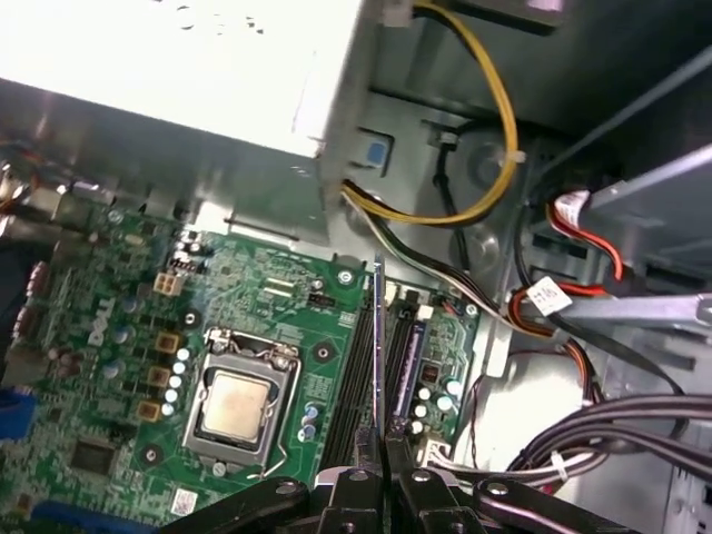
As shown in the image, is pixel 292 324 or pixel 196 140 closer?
pixel 196 140

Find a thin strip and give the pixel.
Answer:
(379, 344)

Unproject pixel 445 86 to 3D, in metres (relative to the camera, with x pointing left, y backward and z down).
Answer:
(-0.050, -0.241, -0.103)

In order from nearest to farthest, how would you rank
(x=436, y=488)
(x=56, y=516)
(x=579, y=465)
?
(x=436, y=488), (x=579, y=465), (x=56, y=516)

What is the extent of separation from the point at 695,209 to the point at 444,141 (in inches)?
5.23

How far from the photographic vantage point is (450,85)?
23.8 centimetres

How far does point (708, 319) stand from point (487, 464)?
172 millimetres

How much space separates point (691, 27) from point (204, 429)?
0.893ft

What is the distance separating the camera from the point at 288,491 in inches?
3.77

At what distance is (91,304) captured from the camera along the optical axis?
0.239m

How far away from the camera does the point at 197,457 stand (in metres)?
0.234

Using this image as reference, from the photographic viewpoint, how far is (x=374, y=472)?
0.368 feet

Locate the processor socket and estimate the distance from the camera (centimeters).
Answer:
[236,404], 23.2 centimeters

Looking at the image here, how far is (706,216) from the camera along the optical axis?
172 millimetres

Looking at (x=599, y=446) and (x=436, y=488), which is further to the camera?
(x=599, y=446)

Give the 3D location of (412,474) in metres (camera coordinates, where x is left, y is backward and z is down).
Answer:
(-0.014, -0.108, 0.050)

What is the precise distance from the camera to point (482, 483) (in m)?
0.099

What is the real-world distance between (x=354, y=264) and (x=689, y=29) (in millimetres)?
176

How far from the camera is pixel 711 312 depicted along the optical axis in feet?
0.375
